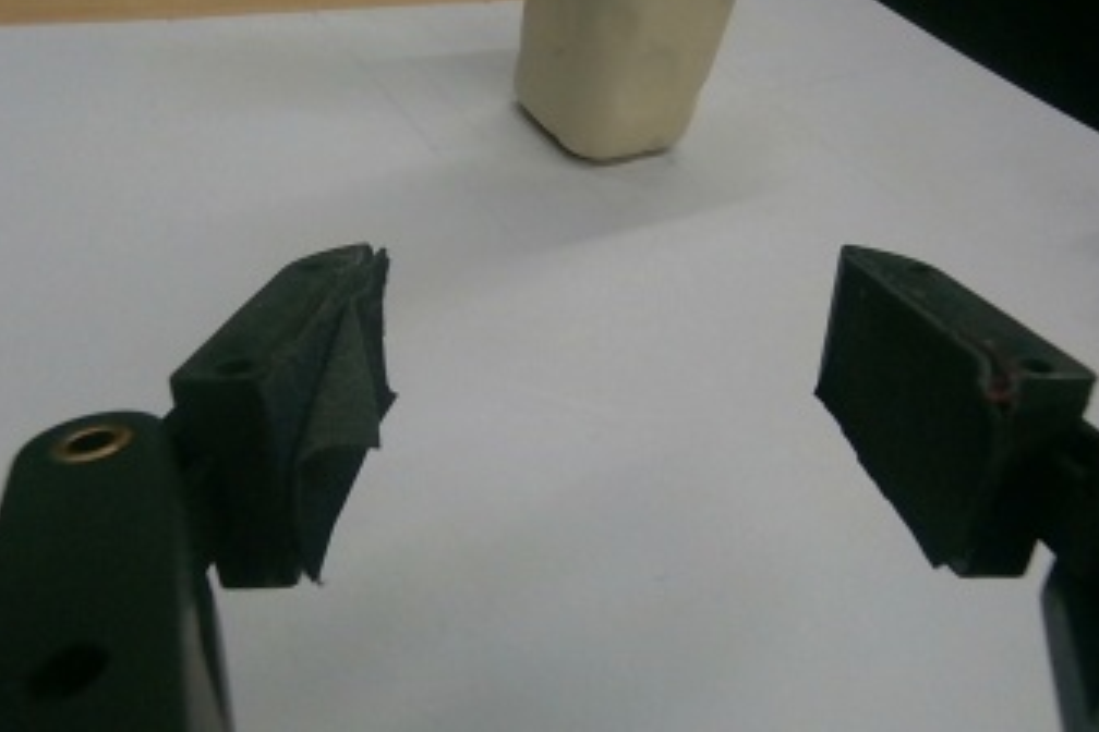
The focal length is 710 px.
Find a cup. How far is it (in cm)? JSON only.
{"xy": [629, 44], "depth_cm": 31.8}
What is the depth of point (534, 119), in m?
0.390
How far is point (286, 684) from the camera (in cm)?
17.4
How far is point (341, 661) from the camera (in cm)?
18.0
